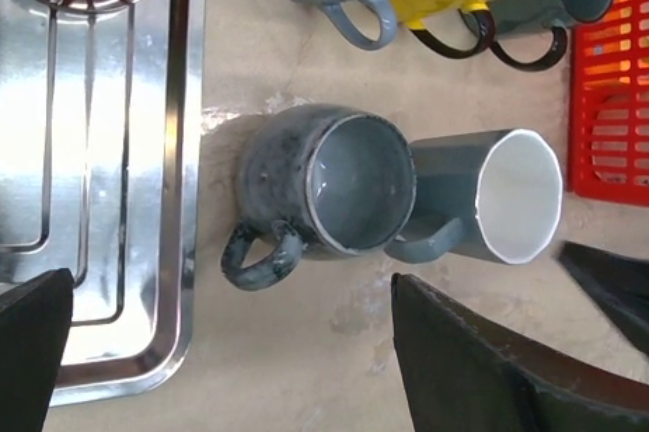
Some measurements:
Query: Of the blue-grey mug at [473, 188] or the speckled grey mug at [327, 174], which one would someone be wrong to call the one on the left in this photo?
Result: the blue-grey mug
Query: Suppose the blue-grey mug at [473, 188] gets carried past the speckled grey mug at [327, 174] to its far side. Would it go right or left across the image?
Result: left
